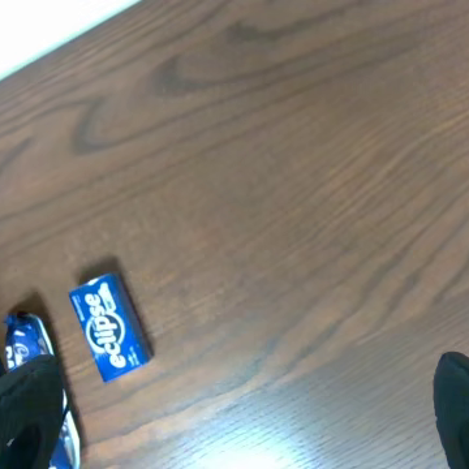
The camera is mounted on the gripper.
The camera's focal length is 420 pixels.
How far is the small blue Eclipse pack @ 99,298 beyond where the jaws currently end, along the gripper axis?
[a] 20.9 centimetres
[b] 9.7 centimetres
Answer: a
From the wrist camera view, is the small blue Eclipse pack @ 99,298 on the gripper's left side?
[a] Yes
[b] No
Answer: a
